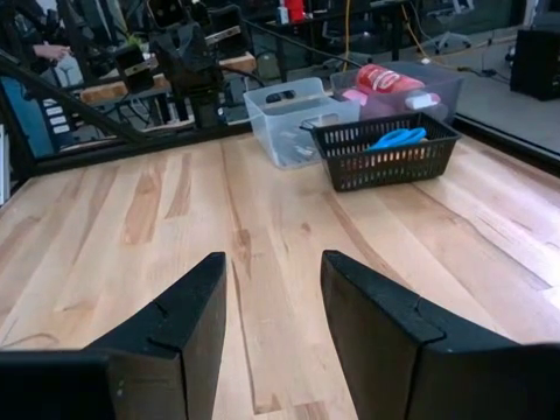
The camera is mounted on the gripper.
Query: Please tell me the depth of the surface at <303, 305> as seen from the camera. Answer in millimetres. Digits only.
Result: 318
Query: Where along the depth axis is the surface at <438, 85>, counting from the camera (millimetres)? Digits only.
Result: 546
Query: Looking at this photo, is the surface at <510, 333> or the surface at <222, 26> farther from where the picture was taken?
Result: surface at <222, 26>
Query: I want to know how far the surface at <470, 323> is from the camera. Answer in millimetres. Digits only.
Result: 70
